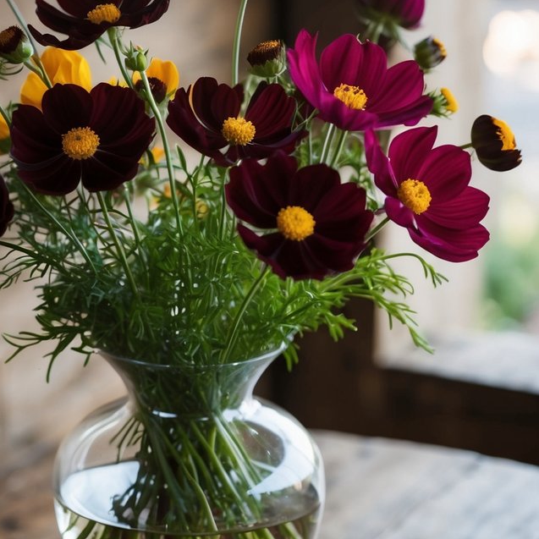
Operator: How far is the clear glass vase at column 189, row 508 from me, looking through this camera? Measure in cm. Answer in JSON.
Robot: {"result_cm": 109.1}
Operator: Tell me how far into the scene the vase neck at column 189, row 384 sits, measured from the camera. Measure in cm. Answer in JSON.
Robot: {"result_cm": 109.1}
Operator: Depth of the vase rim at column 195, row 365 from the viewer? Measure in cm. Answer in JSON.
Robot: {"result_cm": 107.0}
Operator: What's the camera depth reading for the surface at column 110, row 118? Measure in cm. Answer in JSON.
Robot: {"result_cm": 101.7}
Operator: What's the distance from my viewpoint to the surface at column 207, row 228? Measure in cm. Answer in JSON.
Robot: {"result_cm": 107.0}
